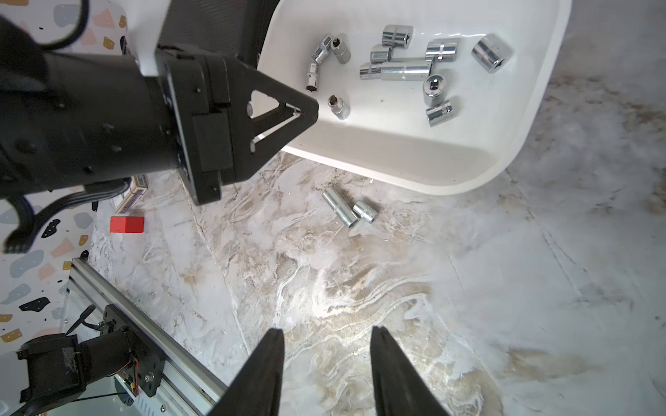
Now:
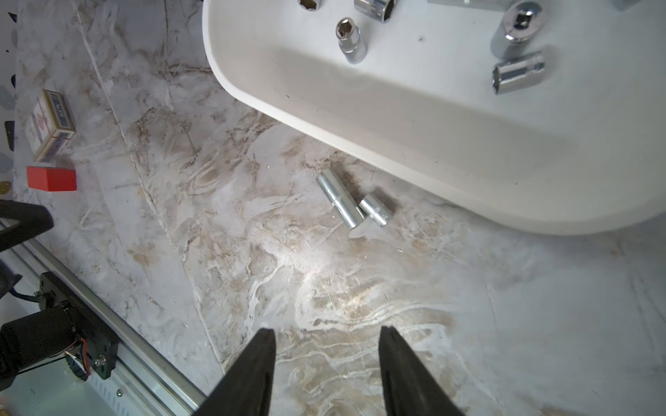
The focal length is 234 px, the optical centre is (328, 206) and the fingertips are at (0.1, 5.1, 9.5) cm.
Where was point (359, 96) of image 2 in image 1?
[347, 138]
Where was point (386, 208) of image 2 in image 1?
[372, 209]
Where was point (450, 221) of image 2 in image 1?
[417, 213]
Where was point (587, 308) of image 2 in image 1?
[521, 261]
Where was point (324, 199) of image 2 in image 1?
[329, 210]
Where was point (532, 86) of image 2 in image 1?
[450, 119]
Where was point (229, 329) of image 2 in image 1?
[260, 329]
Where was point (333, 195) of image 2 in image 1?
[334, 205]
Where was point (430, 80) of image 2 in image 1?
[390, 124]
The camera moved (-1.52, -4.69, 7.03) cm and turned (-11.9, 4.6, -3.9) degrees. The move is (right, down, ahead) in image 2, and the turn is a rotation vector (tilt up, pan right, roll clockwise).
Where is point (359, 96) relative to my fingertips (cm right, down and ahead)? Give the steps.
In image 1: (347, 138)
Lens distortion: small
Without the rotation = (347, 138) rotated by (11.9, -4.6, 3.9) degrees = (336, 82)
Disparity in x = 336 - 359 = -23 px
Pixels from centre = 336 - 328 = 8 px
Depth = (focal length * move right - pixels from centre * move ahead) / disparity = (234 * (-1.52) - 8 * 7.03) / (-23) = (-355.68 - 56.24) / (-23) = -411.92 / (-23) = 17.9 cm
Right of the camera: about 2.4 cm
Down from the camera: about -7.9 cm
From the fingertips = (right, down, depth) - fingertips = (2.4, -7.9, 17.9) - (0.1, 5.1, 9.5) = (2.3, -13.0, 8.4) cm
Between the fingers? no
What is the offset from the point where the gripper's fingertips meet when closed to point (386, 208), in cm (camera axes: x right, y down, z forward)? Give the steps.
In image 1: (372, 209)
Lens distortion: small
Without the rotation = (372, 209) rotated by (11.9, -4.6, 3.9) degrees = (355, 162)
Disparity in y = 162 - 208 = -46 px
Pixels from centre = 162 - 206 = -44 px
Depth = (focal length * move down - pixels from centre * move ahead) / disparity = (234 * (-4.69) - (-44) * 7.03) / (-46) = (-1097.46 - (-309.32)) / (-46) = -788.14 / (-46) = 17.1 cm
Right of the camera = (x - centre x) * depth / focal length = (386 - 328) * 17.1 / 234 = 4.2 cm
Down from the camera = (y - centre y) * depth / focal length = (208 - 206) * 17.1 / 234 = 0.1 cm
From the fingertips = (right, down, depth) - fingertips = (4.2, 0.1, 17.1) - (0.1, 5.1, 9.5) = (4.1, -5.0, 7.6) cm
Between the fingers? no
